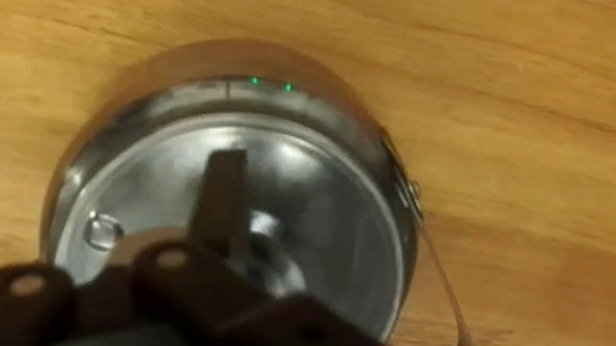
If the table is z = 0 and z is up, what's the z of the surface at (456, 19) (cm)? approximately 0.0cm
